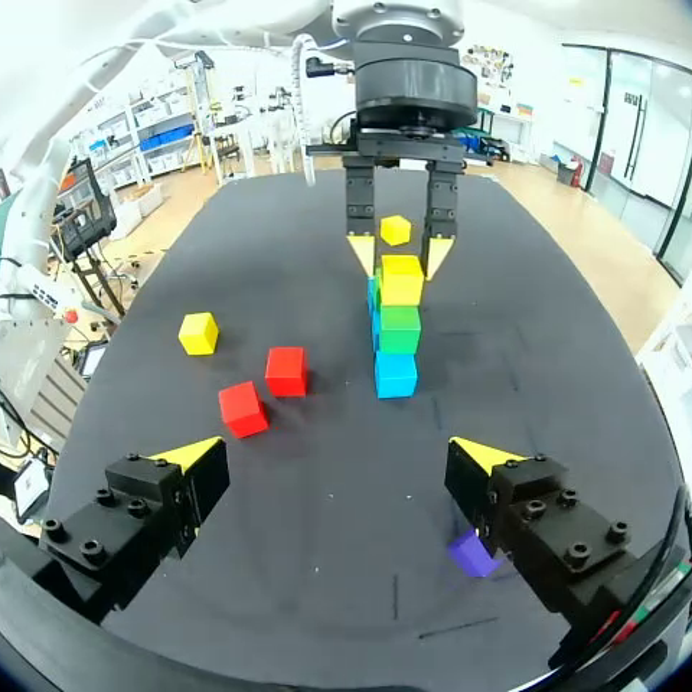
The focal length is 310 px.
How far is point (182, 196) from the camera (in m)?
2.726
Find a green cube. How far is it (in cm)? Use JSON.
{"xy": [401, 325], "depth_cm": 22.9}
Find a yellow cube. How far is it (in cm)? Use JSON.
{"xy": [199, 330], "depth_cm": 27.2}
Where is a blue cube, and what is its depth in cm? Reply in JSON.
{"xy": [394, 368], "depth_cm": 23.8}
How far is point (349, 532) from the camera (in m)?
0.181
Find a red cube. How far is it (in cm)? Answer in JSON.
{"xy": [286, 368], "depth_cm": 24.2}
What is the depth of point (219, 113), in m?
1.764
